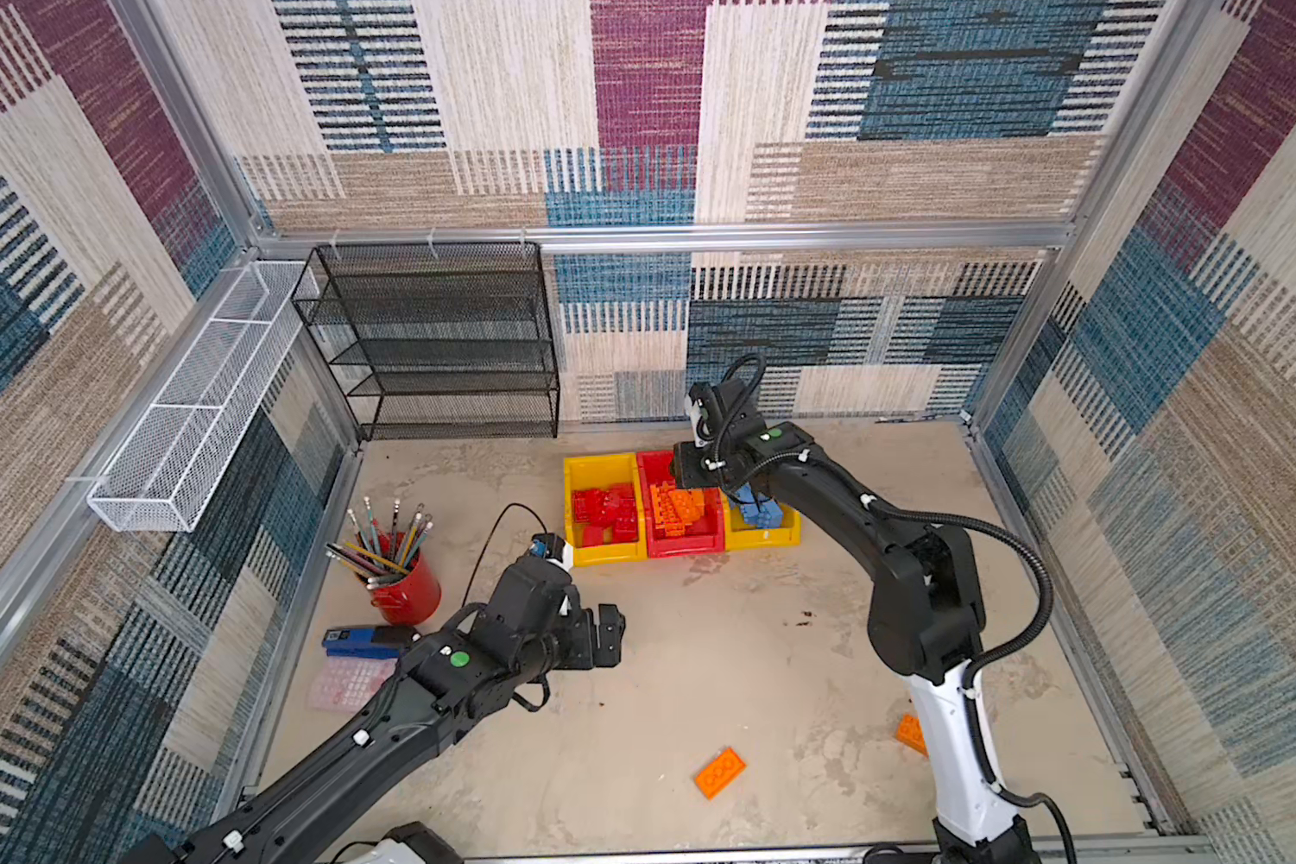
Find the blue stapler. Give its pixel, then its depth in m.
(350, 642), 0.924 m
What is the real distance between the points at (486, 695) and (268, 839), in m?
0.173
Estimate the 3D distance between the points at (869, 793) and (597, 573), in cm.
48.4
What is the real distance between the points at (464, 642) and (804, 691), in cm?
52.4
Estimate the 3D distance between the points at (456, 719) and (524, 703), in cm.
12.2
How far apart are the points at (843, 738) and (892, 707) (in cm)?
8.7
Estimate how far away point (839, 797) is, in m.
0.821
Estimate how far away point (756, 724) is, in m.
0.877
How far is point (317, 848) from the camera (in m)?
0.447
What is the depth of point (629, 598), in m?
1.006
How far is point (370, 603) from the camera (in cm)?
92.0
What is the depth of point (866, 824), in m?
0.801
